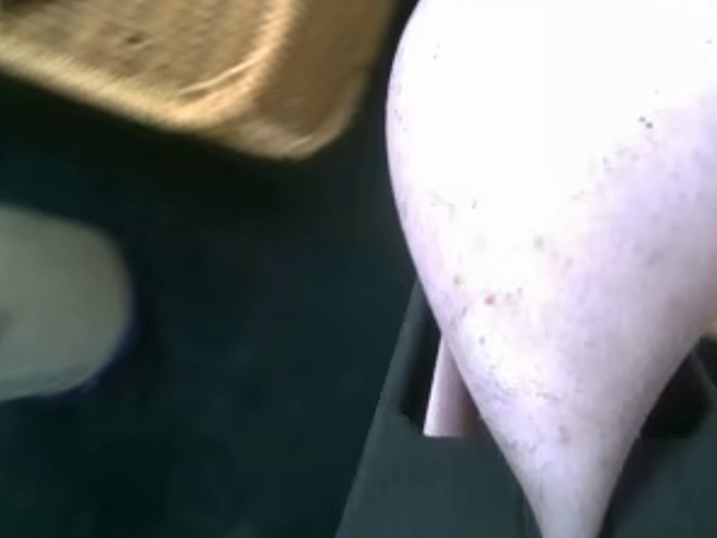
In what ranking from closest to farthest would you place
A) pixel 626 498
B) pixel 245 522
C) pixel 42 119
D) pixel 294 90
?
1. pixel 626 498
2. pixel 294 90
3. pixel 245 522
4. pixel 42 119

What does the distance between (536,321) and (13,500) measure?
304 mm

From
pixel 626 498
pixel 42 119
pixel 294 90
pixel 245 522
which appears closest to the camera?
pixel 626 498

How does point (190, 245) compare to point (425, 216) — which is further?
point (190, 245)

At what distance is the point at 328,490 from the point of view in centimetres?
28.2

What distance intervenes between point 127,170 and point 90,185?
0.02 m

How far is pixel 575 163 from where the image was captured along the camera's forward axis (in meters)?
0.08

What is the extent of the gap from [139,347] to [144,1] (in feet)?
0.43

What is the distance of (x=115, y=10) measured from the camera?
313 millimetres

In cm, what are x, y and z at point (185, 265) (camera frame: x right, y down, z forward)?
(-6.3, -0.2, 30.5)

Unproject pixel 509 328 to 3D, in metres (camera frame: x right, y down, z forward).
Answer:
(0.015, 0.006, 0.079)

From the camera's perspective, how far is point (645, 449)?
80mm

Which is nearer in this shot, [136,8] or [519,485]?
[519,485]

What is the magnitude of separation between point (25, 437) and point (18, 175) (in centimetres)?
10.4

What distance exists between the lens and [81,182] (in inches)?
12.85

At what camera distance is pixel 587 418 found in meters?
0.08

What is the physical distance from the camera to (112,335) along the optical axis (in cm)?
29.9

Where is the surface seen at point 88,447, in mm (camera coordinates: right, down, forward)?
(-100, 67, 317)

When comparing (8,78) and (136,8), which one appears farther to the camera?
(8,78)

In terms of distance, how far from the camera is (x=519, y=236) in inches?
3.10

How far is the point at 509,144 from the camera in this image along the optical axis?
0.08 metres

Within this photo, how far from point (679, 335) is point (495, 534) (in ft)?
0.09
